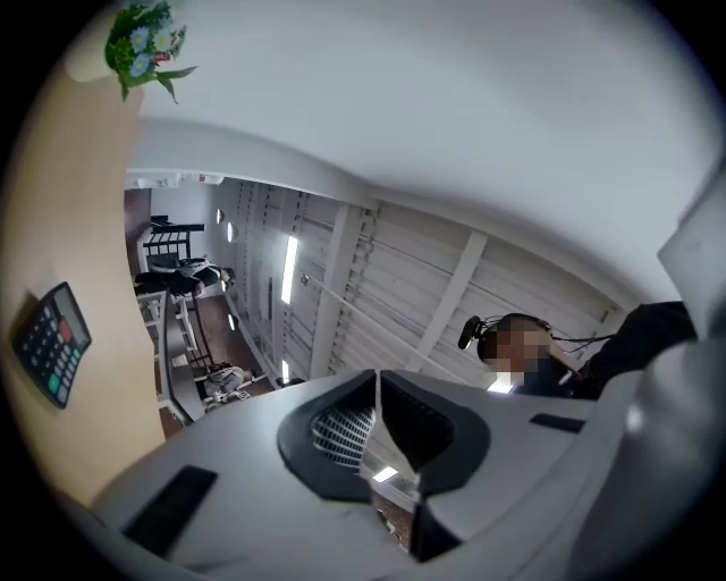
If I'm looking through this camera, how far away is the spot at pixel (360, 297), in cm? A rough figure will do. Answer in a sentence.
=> From where the picture was taken, the spot at pixel (360, 297) is about 258 centimetres away.
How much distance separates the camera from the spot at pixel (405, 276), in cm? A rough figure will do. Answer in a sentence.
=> Along the camera's viewing axis, the spot at pixel (405, 276) is 210 centimetres out.
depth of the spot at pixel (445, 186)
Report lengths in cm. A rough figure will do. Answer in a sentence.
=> From the lens, the spot at pixel (445, 186) is about 93 centimetres away.
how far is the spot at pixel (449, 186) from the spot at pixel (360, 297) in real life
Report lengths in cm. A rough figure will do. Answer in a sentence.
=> The spot at pixel (360, 297) and the spot at pixel (449, 186) sit about 198 centimetres from each other.
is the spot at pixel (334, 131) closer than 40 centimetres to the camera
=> Nope
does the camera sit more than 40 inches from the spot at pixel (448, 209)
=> Yep
